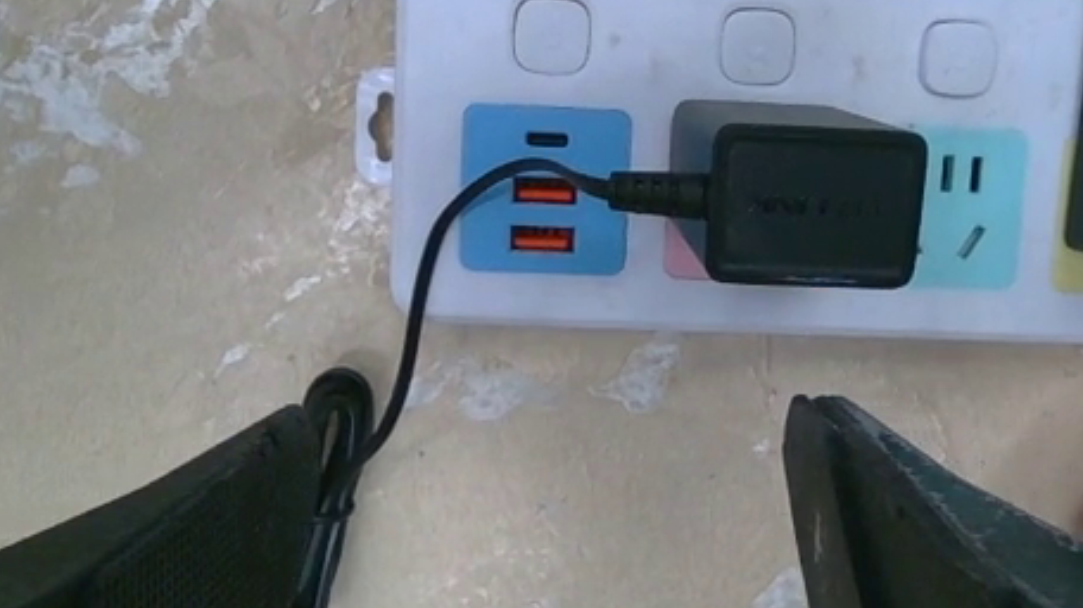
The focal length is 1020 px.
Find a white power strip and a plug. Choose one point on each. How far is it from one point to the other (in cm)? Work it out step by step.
White power strip: at (540, 22), depth ≈ 20.3 cm
Plug: at (811, 174), depth ≈ 16.1 cm
Gap across the image ≈ 5.7 cm
Depth gap = 20.3 − 16.1 = 4.2 cm
Total distance = √(gap across the image² + depth gap²) = √(5.7² + 4.2²) = 7.1 cm
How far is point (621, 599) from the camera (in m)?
0.253
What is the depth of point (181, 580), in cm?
9.9
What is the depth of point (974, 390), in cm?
25.3
